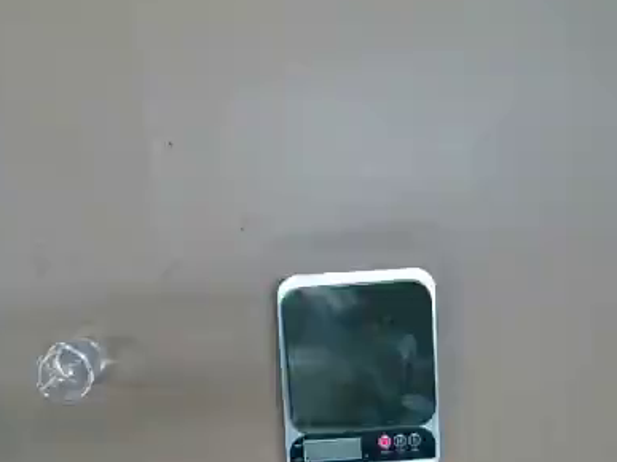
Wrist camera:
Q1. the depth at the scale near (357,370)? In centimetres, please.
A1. 57.8cm or so.

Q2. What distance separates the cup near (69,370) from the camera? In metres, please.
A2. I'd estimate 0.583m.

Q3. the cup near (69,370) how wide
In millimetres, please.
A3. My estimate is 74mm.

